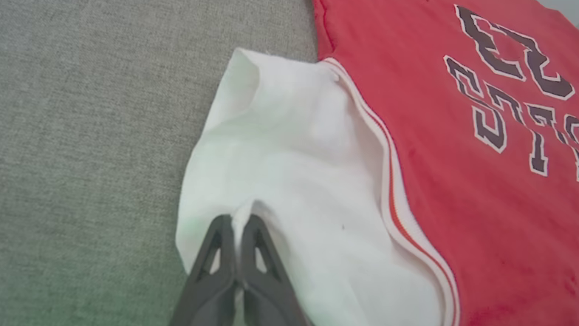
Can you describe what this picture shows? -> A dark gripper pinches the white part of a red and white garment with dark, white-outlined lettering, lying on a grey fabric-like surface.
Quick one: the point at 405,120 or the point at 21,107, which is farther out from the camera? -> The point at 405,120
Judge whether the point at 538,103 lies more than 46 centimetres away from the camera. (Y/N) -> N
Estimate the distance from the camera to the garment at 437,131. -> 18.7 centimetres
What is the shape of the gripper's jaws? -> Narrow and tapering towards the tips
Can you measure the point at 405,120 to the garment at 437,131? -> 1.9 centimetres
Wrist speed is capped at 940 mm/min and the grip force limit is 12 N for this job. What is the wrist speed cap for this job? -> 940 mm/min
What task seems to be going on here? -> A gripper is handling a piece of clothing, perhaps to fold it or straighten it out.
